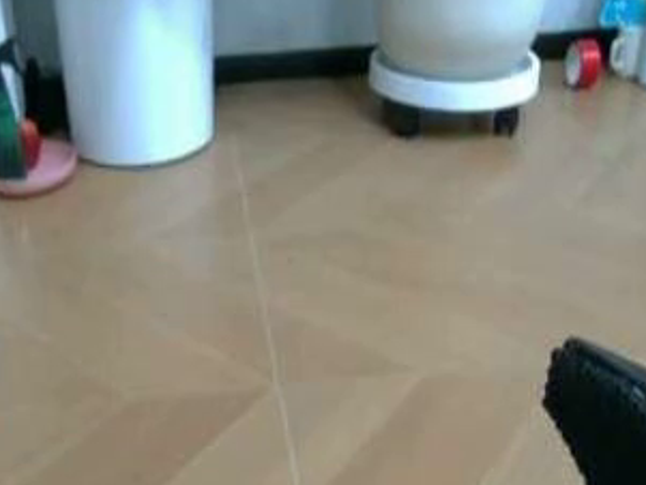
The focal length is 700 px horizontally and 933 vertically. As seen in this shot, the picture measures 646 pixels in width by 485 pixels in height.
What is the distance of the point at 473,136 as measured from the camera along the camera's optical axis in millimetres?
1681

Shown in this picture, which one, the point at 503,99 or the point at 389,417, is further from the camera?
the point at 503,99

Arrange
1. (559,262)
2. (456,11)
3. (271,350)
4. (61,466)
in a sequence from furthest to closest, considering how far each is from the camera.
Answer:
1. (456,11)
2. (559,262)
3. (271,350)
4. (61,466)

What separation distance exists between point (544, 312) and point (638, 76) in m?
1.063

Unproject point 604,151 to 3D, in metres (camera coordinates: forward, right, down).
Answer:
(1.604, 0.583, -0.137)

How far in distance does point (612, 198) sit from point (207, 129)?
839 millimetres

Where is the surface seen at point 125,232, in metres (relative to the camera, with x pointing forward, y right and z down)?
(1.266, -0.368, -0.015)

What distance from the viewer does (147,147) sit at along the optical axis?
4.949ft

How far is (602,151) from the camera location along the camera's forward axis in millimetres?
1604

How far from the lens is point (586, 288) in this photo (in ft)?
3.806

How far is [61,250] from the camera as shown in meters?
1.209

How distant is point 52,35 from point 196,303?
3.205 ft

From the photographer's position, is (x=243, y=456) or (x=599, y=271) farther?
(x=599, y=271)

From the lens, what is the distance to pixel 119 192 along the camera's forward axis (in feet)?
4.650

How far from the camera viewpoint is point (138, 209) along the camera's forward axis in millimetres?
1346

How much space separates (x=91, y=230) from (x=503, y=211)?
0.770 metres

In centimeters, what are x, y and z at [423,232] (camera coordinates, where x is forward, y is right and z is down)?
(129.2, 17.3, -0.9)

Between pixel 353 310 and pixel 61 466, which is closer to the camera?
pixel 61 466

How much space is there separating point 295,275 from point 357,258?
120 mm

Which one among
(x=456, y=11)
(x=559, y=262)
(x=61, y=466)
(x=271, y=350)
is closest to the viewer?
(x=61, y=466)

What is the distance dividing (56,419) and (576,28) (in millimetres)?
1767

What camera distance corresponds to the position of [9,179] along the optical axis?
1.388m

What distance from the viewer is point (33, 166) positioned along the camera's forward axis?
4.811 feet
